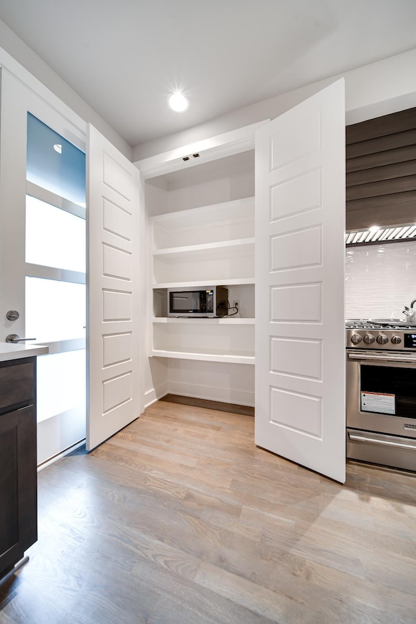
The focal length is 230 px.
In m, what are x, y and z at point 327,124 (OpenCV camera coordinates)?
(0.75, -1.17, 1.46)

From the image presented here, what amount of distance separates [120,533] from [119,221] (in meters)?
2.10

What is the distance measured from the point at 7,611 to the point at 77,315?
1520 millimetres

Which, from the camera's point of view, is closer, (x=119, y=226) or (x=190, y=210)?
(x=119, y=226)

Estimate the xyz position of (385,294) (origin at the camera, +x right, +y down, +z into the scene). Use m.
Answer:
(1.59, -0.16, 2.09)

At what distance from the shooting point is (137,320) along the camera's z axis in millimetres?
2283

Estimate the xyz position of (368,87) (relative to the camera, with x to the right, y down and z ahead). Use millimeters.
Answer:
(1135, -1584, 1646)

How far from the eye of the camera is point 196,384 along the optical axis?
9.42 feet

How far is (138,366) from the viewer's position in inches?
90.8

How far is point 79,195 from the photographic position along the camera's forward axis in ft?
6.20

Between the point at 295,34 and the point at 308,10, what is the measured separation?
121 mm

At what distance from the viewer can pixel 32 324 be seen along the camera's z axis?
1544mm

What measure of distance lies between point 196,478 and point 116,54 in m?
2.89

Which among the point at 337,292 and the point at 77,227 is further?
the point at 77,227

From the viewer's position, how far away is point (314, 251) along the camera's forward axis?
60.2 inches

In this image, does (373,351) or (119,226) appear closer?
(373,351)

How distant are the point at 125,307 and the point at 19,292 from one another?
808mm

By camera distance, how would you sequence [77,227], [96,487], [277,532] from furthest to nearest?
1. [77,227]
2. [96,487]
3. [277,532]

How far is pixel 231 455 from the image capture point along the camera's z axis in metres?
1.72

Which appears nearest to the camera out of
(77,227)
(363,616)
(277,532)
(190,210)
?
(363,616)

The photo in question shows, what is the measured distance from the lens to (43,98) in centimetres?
156

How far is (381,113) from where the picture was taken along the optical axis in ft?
5.57

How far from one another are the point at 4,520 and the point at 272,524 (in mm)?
1151
